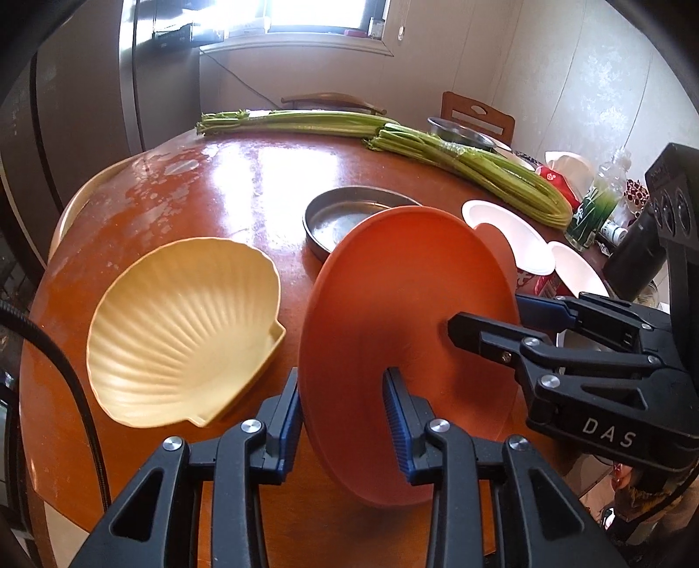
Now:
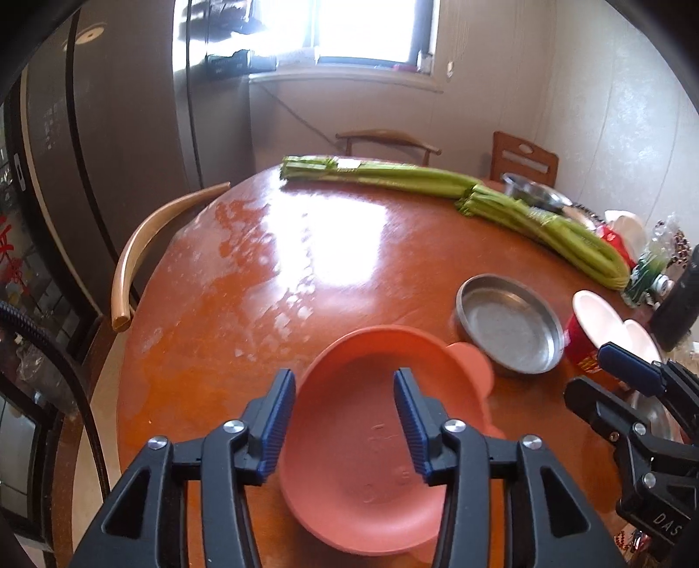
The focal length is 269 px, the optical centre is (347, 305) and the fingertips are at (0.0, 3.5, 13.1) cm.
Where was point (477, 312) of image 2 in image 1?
[337, 221]
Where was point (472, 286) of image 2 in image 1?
[337, 198]
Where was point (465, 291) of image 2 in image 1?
[325, 205]
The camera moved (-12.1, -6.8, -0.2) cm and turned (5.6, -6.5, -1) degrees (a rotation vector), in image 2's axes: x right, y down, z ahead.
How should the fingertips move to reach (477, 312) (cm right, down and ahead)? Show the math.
Match in image 1: (337, 221)
Lens distortion: too large to triangulate
Depth by eye ≈ 27.4 cm
Right of the camera ≈ 14.5 cm
Down from the camera ≈ 0.8 cm
Offset = (right, down, depth) - fingertips = (14.5, 0.8, 27.4) - (0.0, 3.5, 13.1) = (14.5, -2.7, 14.3) cm
Is that point where the fingertips would close? no
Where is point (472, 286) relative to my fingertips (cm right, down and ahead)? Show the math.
Match in image 1: (337, 198)
Lens distortion: too large to triangulate
Depth by eye ≈ 28.6 cm
Right of the camera ≈ 14.5 cm
Down from the camera ≈ -2.2 cm
Offset = (right, down, depth) - fingertips = (14.5, -2.2, 28.6) - (0.0, 3.5, 13.1) = (14.5, -5.7, 15.5) cm
Is that point where the fingertips would close? no
